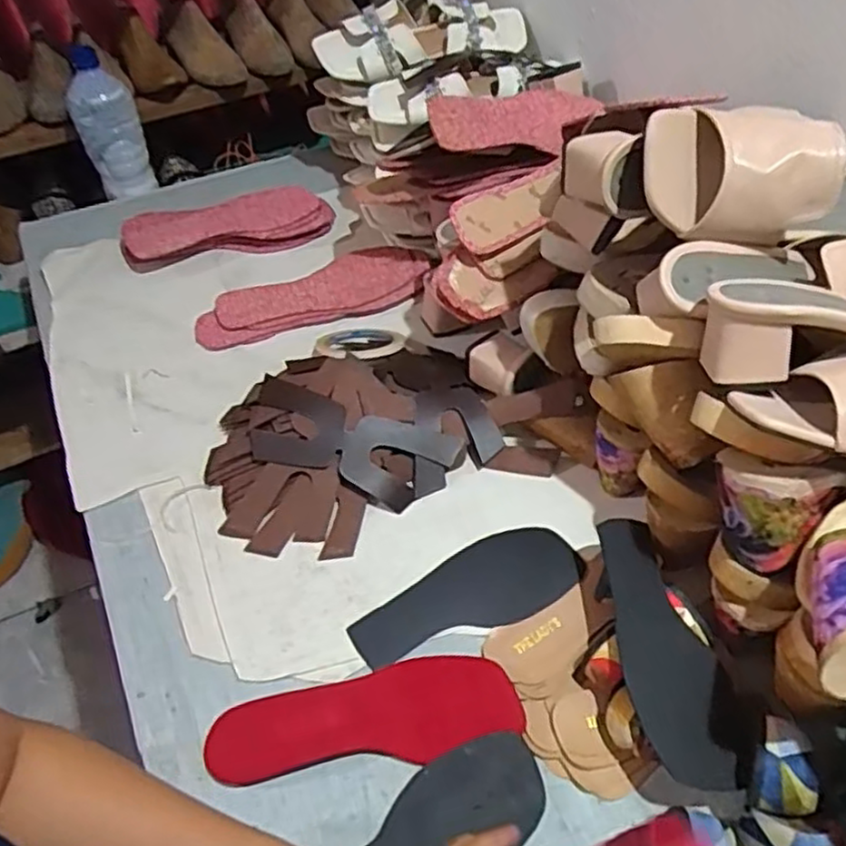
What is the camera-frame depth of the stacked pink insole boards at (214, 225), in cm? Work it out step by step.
Opposite edges: (120, 247), (332, 207)
Real size across the line of sight ≈ 28.4 cm
Size in the image = sqrt((332 - 120)^2 + (247 - 207)^2) = 216 px
Focal length ≈ 710 px
Depth = focal length * real size / size in the image = 710 * 28.4 / 216 = 93.4 cm
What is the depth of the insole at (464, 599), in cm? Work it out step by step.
Opposite edges: (357, 652), (570, 545)
Real size across the line of sight ≈ 20.9 cm
Size in the image = sqrt((570 - 357)^2 + (652 - 545)^2) = 238 px
Depth = focal length * real size / size in the image = 710 * 20.9 / 238 = 62.3 cm
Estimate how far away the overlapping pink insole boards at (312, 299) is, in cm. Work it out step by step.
Opposite edges: (195, 324), (430, 266)
Real size across the line of sight ≈ 29.3 cm
Size in the image = sqrt((430 - 195)^2 + (324 - 266)^2) = 242 px
Depth = focal length * real size / size in the image = 710 * 29.3 / 242 = 86.0 cm
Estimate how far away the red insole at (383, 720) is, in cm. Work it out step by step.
Opposite edges: (205, 767), (514, 688)
Real size across the line of sight ≈ 24.7 cm
Size in the image = sqrt((514 - 205)^2 + (767 - 688)^2) = 319 px
Depth = focal length * real size / size in the image = 710 * 24.7 / 319 = 55.0 cm
